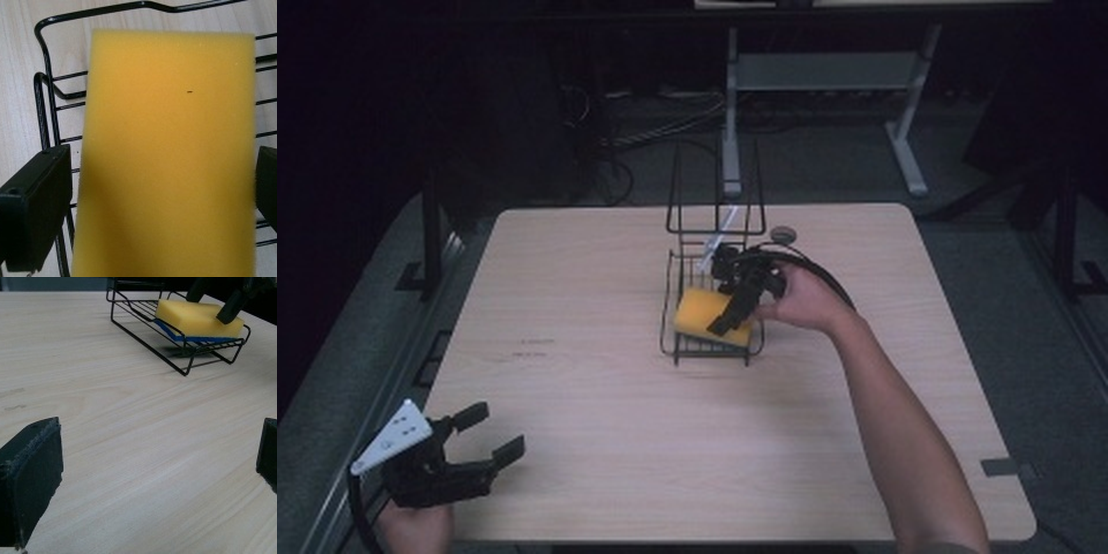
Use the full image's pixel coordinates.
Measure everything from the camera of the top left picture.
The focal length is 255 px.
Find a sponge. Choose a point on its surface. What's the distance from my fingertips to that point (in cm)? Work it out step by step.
Where the fingertips would meet: at (157, 154), depth ≈ 11.2 cm
Sponge: at (169, 145), depth ≈ 9.9 cm
Ahead = object depth - fingertip depth = 9.9 - 11.2 = -1.3 cm
Right of the fingertips ≈ 0.3 cm
Down from the fingertips ≈ -0.4 cm
Distance = √(ahead² + right² + down²) = √((-1.3)² + 0.3² + (-0.4)²) = 1.4 cm
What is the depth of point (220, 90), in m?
0.102
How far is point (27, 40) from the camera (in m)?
0.182
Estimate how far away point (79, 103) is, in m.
0.172
